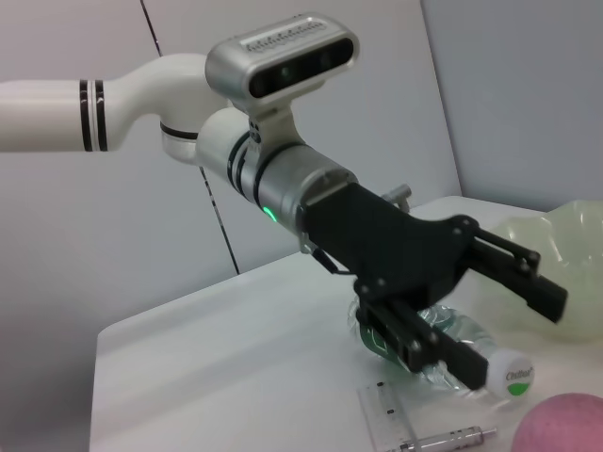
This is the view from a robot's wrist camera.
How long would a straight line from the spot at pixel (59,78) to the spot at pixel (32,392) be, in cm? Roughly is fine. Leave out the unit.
45
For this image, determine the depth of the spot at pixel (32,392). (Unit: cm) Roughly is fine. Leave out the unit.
83
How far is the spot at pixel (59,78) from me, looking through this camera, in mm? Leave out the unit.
761
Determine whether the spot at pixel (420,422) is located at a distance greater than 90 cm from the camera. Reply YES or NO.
NO
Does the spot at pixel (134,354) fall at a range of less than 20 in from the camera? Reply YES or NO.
NO
